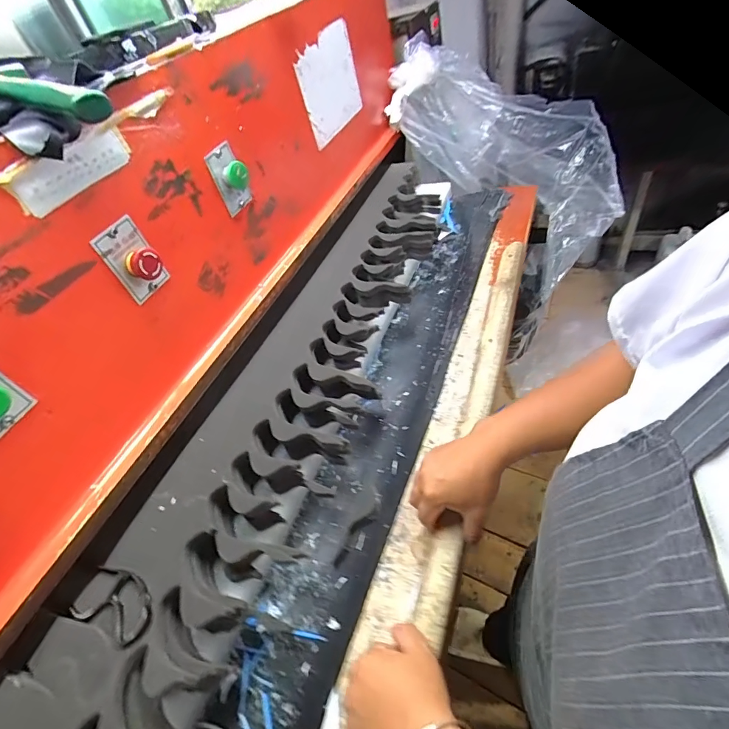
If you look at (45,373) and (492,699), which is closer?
(45,373)

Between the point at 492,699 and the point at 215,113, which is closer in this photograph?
the point at 215,113

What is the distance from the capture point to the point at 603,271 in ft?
7.470

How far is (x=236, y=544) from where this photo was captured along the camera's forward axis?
48.6 cm

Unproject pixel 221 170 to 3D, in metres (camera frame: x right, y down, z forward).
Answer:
(-0.206, -0.280, 0.593)

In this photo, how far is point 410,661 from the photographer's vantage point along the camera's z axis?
1.142ft

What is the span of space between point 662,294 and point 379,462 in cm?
40.5

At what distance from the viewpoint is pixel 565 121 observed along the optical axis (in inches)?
41.25

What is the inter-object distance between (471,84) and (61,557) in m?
1.310

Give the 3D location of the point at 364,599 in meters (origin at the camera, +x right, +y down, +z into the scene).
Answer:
(0.000, 0.272, 0.477)

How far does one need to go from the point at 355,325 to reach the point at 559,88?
2.042 m

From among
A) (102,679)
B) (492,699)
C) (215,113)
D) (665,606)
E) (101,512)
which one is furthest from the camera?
(492,699)

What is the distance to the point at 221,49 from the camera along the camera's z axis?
0.554 meters

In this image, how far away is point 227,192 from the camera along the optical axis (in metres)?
0.610

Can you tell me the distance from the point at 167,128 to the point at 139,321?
9.51 inches

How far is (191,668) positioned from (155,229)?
490 mm

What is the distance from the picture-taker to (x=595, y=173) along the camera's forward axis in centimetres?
106.1

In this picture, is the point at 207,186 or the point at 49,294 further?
the point at 207,186

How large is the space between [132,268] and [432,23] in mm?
996

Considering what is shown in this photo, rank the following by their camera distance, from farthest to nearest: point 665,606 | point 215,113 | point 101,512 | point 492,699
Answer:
point 492,699 → point 215,113 → point 101,512 → point 665,606

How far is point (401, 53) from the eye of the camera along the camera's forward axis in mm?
1030

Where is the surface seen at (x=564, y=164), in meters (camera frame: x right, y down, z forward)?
(0.511, -0.513, 1.054)

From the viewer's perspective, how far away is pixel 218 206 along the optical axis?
23.68 inches
